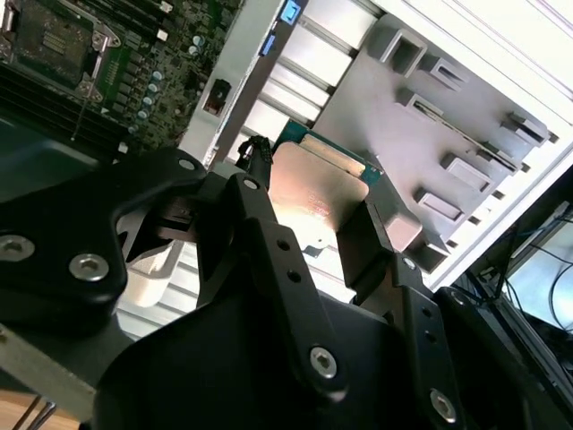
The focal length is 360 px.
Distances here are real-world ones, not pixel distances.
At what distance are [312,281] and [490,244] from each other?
44.2cm

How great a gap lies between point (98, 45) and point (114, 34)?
0.018m

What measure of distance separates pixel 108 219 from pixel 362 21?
12.75 inches

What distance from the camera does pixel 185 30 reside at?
0.310m

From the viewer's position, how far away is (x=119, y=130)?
0.352 m

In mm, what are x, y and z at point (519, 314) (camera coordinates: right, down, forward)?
(815, 357, 1220)

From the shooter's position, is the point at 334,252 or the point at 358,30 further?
the point at 334,252

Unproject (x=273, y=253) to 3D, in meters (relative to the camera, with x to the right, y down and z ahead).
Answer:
(-0.003, 0.010, 0.085)

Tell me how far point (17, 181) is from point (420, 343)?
33.4 centimetres

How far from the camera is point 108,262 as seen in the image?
6.9cm

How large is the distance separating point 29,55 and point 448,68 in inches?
14.92

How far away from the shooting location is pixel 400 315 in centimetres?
9.4

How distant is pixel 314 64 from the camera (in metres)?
0.343

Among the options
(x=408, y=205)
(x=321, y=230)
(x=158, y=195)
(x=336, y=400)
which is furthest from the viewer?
(x=408, y=205)

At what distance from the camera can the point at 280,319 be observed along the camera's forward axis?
0.227 ft

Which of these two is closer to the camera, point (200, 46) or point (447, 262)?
point (200, 46)

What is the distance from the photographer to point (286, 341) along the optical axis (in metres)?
0.065

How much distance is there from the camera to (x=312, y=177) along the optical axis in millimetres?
148

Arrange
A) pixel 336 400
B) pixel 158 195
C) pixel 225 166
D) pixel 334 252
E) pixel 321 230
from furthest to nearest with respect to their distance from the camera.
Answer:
pixel 334 252, pixel 321 230, pixel 225 166, pixel 158 195, pixel 336 400

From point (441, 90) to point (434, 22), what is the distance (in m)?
0.062

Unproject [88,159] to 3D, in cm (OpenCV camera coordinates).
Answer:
(-20.5, -5.5, 36.7)

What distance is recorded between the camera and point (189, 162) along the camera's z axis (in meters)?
0.111

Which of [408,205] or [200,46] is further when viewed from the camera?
[408,205]
